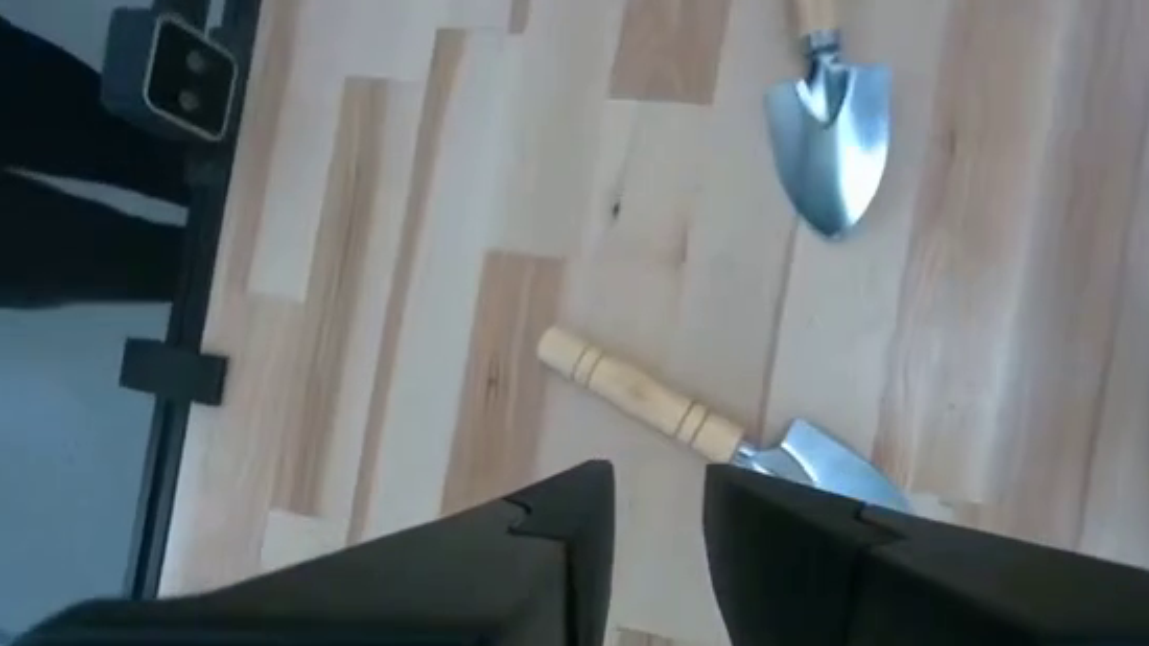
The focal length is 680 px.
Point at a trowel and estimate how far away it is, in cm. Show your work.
Position in the image: (811, 458)
Edges: (540, 358), (905, 497)
Apparent size = sqrt((905 - 540)^2 + (497 - 358)^2) = 391 px
Physical size ≈ 15.9 cm
Depth = focal length * physical size / apparent size = 680 * 15.9 / 391 = 27.7 cm
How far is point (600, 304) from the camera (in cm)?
29.5
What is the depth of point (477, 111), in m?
0.311
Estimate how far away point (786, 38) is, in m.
0.284
